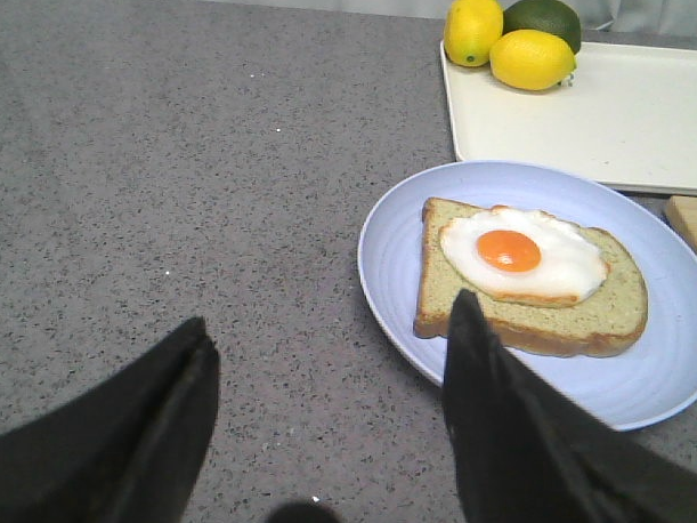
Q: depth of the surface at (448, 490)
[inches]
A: I'd estimate 11.4 inches.
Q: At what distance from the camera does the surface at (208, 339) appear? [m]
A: Close to 0.106 metres.
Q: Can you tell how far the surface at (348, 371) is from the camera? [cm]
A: 33.4 centimetres from the camera.
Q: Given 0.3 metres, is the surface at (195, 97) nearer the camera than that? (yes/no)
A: no
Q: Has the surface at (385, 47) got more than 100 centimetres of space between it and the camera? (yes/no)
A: no
